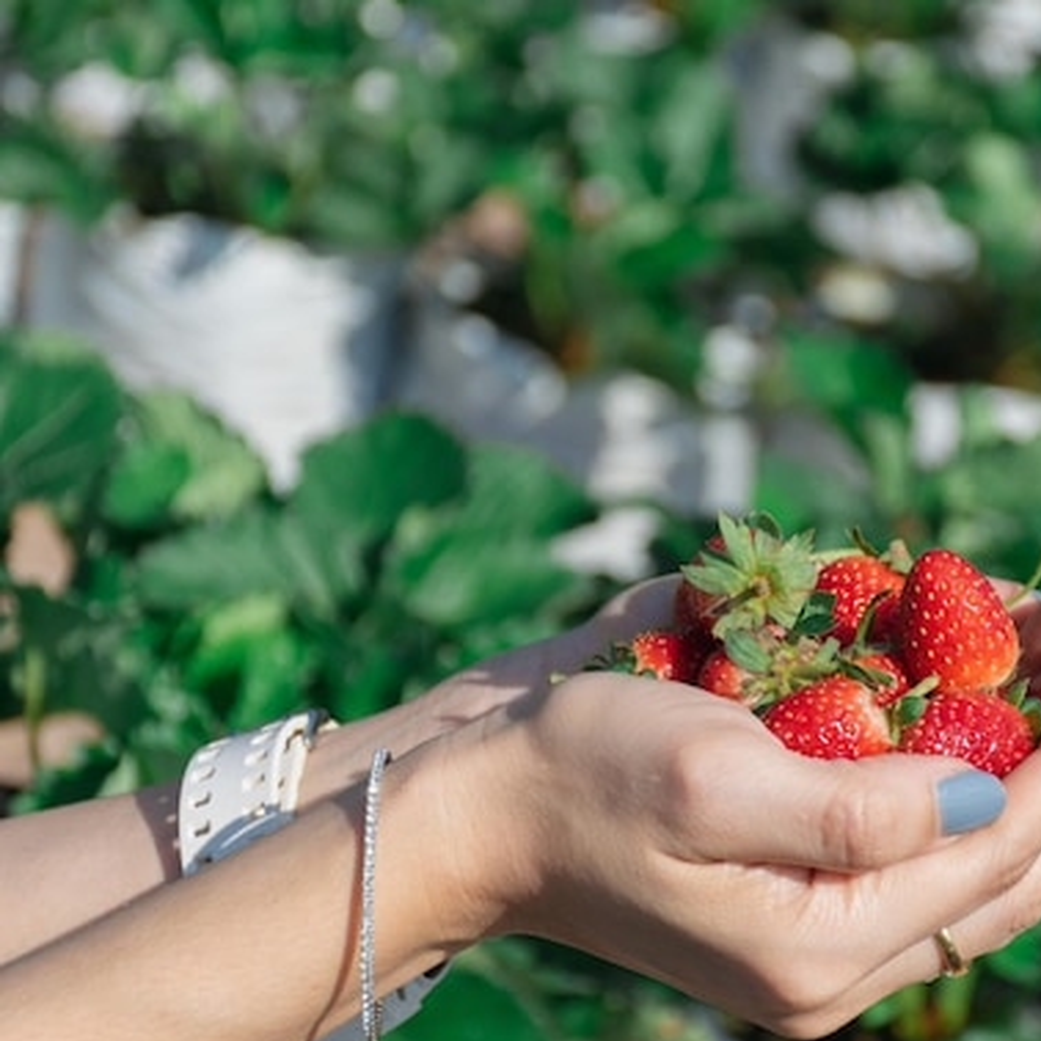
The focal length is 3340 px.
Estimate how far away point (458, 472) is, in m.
1.095
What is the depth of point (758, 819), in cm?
72.3
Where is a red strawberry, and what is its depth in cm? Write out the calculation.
Pixel: (954, 626)
Opposite edges: (918, 557), (987, 687)
Size in pixels = √((987 − 918)² + (687 − 557)²) = 147 px
Real size ≈ 3.5 cm
Depth = focal length × real size ÷ size in pixels = 3340 × 3.5 ÷ 147 = 79.5 cm
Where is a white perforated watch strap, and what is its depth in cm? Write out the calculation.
Pixel: (260, 808)
Opposite edges: (218, 742), (384, 1031)
Size in pixels = √((384 − 218)² + (1031 − 742)²) = 333 px
Real size ≈ 8.4 cm
Depth = focal length × real size ÷ size in pixels = 3340 × 8.4 ÷ 333 = 84.3 cm
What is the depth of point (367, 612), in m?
1.060
